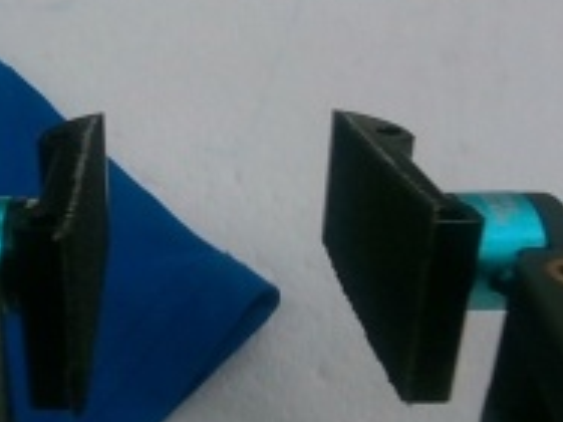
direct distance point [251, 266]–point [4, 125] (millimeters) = 90
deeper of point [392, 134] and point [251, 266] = point [251, 266]
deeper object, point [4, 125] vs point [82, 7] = point [82, 7]
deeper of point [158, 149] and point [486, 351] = point [158, 149]
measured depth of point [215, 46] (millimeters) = 216
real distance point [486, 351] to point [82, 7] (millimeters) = 177
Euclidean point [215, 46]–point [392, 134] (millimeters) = 126
